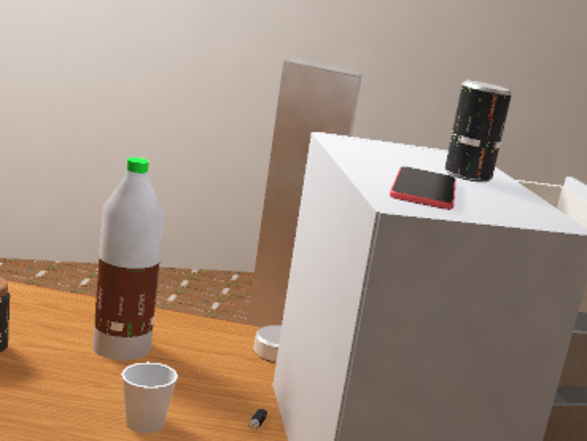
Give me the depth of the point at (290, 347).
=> approximately 1201 mm
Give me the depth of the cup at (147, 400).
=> approximately 1115 mm
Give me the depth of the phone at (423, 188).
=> approximately 933 mm
